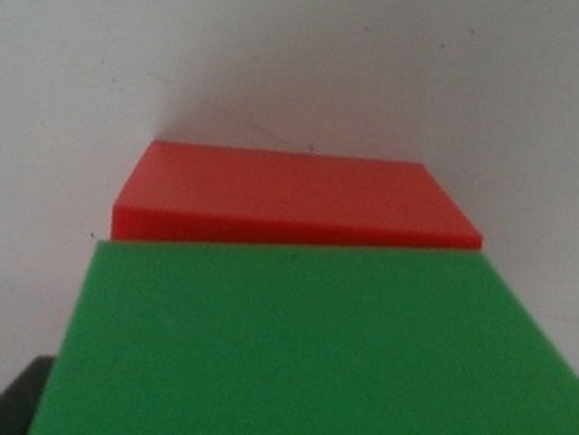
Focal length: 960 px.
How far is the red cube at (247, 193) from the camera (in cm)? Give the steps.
Real size ≈ 5.3 cm
Edge pixels: (120, 190), (451, 199)
Size in pixels = √((451 − 120)² + (199 − 190)²) = 331 px
Distance = focal length × real size ÷ size in pixels = 960 × 5.3 ÷ 331 = 15.4 cm
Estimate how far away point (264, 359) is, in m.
0.09
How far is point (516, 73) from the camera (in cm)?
16.8
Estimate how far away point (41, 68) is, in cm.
16.9
